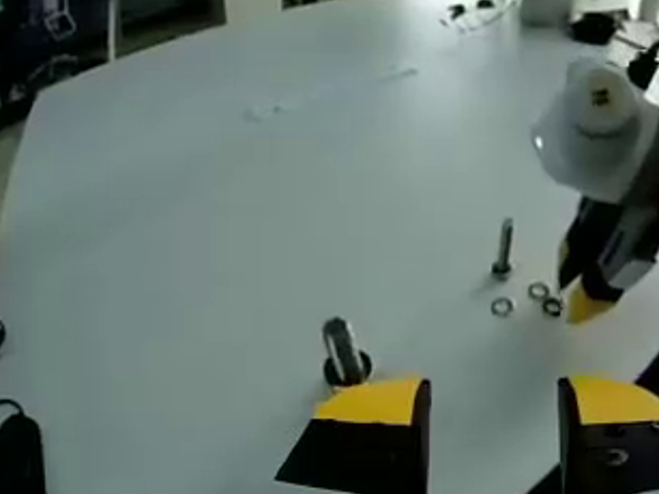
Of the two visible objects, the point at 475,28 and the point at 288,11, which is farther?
the point at 288,11

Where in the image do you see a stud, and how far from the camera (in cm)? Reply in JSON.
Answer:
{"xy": [344, 349], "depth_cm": 29.0}

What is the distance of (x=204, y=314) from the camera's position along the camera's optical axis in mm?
396

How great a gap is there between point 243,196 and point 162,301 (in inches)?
6.36

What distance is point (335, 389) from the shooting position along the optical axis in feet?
1.04

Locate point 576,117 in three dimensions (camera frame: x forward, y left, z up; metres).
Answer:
(0.190, -0.118, 0.063)

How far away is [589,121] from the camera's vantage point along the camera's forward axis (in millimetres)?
186

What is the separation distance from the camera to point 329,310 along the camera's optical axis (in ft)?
1.25

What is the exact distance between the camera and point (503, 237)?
0.35m

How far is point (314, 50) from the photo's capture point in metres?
0.85

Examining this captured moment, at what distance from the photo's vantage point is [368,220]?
0.46 m

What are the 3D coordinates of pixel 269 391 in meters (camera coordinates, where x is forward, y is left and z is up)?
(0.333, 0.051, -0.108)

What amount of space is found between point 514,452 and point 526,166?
1.122 feet

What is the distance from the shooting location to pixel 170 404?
334 millimetres

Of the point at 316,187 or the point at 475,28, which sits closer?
the point at 316,187

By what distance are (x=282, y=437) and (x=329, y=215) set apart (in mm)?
237

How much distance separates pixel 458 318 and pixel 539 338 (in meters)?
0.07

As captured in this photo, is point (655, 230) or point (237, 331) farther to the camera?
point (237, 331)
